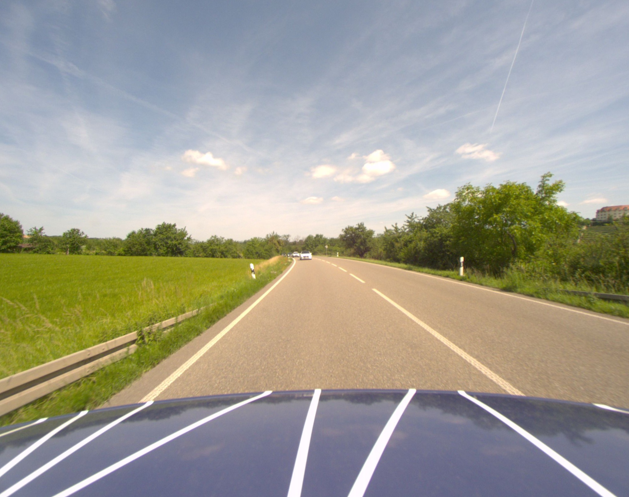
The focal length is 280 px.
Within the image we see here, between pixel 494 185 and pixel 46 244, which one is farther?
pixel 46 244

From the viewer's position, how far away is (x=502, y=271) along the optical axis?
13.7 m

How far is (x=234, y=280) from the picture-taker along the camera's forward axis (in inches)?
971

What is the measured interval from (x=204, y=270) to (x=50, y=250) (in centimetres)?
5158

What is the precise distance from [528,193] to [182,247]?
7388 cm

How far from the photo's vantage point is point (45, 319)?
10.7m

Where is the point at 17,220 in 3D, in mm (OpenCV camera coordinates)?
(-59779, -5566, 57288)

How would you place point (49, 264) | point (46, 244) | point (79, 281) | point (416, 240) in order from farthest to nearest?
point (46, 244)
point (49, 264)
point (416, 240)
point (79, 281)

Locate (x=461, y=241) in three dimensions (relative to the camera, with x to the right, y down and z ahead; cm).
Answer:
(938, -46, 1767)

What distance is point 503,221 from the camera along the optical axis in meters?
13.9

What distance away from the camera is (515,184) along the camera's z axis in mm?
13854

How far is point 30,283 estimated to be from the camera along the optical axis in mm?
19683

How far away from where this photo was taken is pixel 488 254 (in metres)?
15.4

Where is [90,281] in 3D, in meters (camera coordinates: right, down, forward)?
(-16.39, 2.42, 20.68)

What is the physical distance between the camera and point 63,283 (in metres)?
19.6

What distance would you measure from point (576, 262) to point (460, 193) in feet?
22.6

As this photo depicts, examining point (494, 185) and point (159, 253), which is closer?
point (494, 185)

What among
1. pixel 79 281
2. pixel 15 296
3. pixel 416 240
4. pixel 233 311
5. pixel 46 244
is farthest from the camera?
pixel 46 244

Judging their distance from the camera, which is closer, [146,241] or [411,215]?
[411,215]

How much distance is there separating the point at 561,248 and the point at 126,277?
93.9ft

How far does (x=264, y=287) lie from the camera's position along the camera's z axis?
38.6ft

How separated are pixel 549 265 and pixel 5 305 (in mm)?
23945

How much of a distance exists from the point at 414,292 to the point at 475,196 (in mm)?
8725
